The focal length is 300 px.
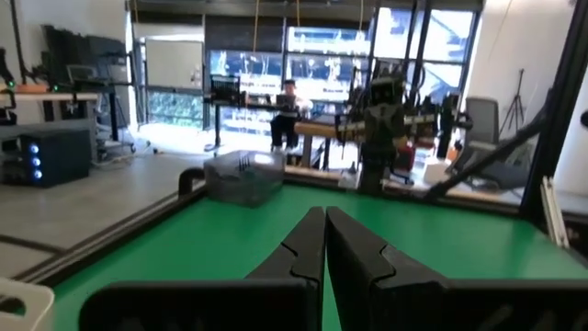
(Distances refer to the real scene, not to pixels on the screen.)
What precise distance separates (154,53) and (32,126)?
2.350 meters

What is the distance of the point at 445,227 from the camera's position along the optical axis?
60.5cm

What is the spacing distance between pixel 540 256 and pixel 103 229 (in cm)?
248.3

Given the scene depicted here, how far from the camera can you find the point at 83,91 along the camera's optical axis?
3413 mm

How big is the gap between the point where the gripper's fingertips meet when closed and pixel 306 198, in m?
0.604

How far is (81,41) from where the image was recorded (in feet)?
12.123

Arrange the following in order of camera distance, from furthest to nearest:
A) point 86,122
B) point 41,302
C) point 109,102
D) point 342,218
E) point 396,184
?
point 109,102 > point 86,122 > point 396,184 > point 41,302 > point 342,218

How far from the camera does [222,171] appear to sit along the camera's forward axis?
625mm

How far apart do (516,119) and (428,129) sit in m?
4.629

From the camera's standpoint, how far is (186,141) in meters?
4.561

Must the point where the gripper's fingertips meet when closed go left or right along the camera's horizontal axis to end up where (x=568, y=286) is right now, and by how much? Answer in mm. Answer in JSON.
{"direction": "right", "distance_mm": 22}

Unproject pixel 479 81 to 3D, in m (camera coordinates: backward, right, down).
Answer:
(-4.148, 2.560, -1.221)

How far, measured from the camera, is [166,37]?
15.258 ft

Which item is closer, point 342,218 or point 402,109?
point 342,218

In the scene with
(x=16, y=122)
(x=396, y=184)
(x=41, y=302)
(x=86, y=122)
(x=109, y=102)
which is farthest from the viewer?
(x=109, y=102)

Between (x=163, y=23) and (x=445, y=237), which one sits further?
(x=163, y=23)

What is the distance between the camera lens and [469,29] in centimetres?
406.1

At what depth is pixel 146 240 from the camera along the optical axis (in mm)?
472

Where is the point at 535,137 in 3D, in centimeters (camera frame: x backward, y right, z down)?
(-70.8, 57.2, -7.4)

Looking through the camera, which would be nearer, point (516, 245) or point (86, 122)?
point (516, 245)

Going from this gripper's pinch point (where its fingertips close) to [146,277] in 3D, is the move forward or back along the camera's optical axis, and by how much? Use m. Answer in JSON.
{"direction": "forward", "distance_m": 0.275}

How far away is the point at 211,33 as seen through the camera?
4.537 meters

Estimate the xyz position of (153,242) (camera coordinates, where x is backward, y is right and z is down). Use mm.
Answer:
(-468, -226, 117)

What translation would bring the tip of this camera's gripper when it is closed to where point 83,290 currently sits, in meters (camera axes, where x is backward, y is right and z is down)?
(-0.242, -0.265, 0.126)

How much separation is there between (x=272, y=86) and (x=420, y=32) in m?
2.208

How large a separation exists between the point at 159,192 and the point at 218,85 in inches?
74.95

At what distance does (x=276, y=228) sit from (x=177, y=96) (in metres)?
4.723
